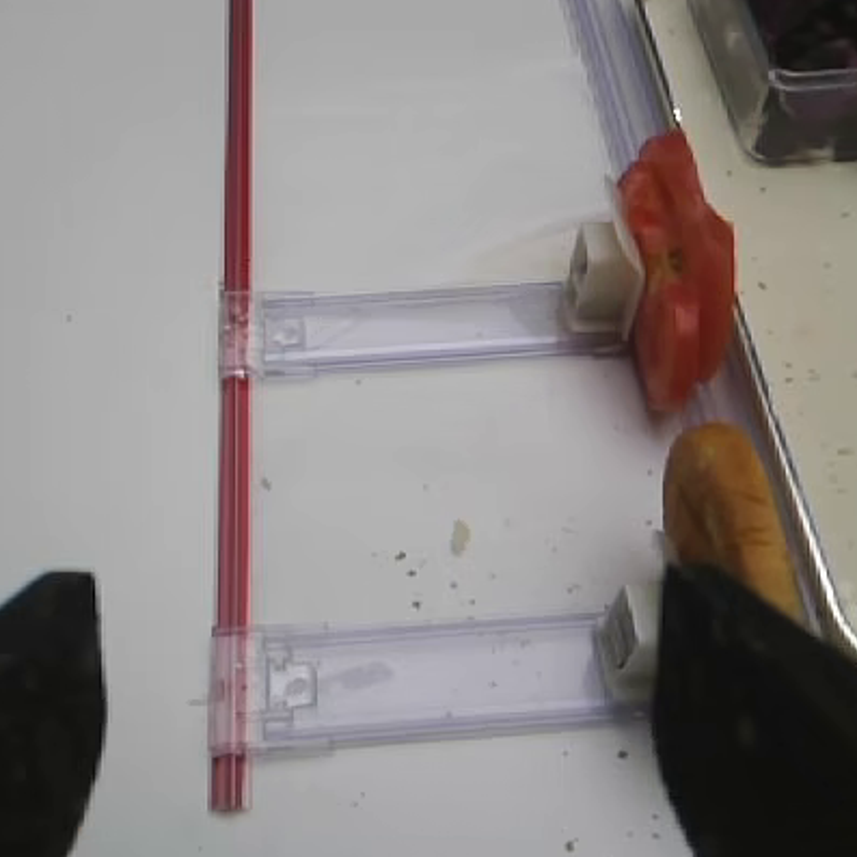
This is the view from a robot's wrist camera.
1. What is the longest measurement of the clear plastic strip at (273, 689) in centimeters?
I'd say 12.1cm.
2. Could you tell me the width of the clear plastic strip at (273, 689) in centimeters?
Around 3.5cm, I'd say.
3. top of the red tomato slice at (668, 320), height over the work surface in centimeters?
It reaches 5.4cm.
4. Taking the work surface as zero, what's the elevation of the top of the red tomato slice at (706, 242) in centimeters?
Its top is 6.7cm up.
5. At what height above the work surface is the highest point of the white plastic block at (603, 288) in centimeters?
Its top is 4.6cm up.
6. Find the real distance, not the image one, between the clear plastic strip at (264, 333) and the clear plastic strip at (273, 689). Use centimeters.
Straight line: 13.9cm.
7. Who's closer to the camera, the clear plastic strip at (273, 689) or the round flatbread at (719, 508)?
The round flatbread is closer.
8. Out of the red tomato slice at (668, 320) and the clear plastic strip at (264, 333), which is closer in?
Going with the red tomato slice.
